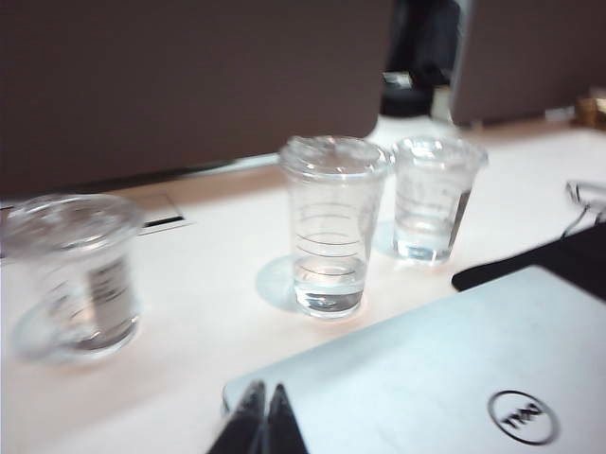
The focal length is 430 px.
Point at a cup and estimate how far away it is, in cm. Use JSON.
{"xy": [335, 174], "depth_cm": 32.2}
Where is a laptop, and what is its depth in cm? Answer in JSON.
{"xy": [493, 368], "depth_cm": 31.5}
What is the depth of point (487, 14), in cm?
84.2
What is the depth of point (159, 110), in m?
0.62
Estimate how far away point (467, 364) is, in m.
0.32
